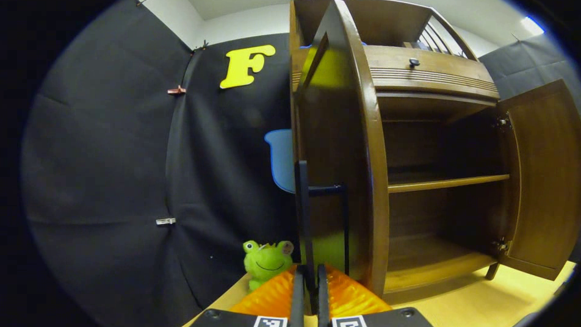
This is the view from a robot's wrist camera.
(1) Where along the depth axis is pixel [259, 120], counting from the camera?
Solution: Roughly 890 mm.
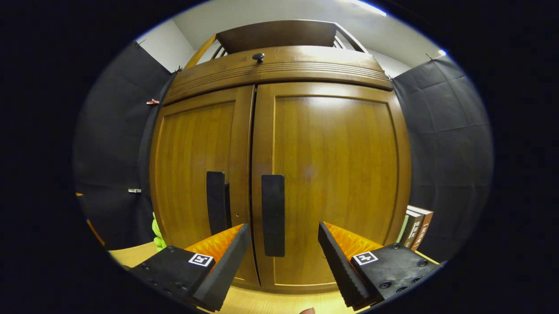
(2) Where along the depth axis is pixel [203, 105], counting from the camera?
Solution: Roughly 246 mm.
